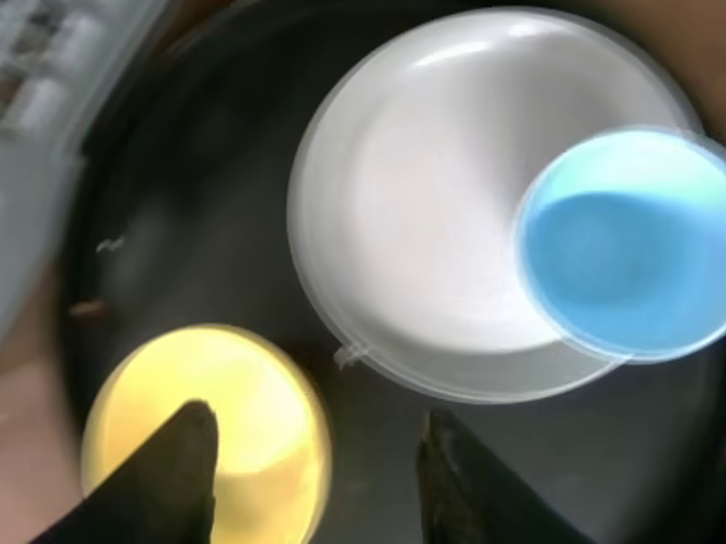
- If this photo were printed on thin paper and viewed from the front, which side would the black tray located at (x=627, y=446) be on, left or right? Answer in JSON.
- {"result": "right"}
- If an object sitting exactly at the photo's centre swapped places with the yellow bowl located at (x=211, y=363), which way would the yellow bowl located at (x=211, y=363) move, left or right? Answer in JSON.
- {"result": "right"}
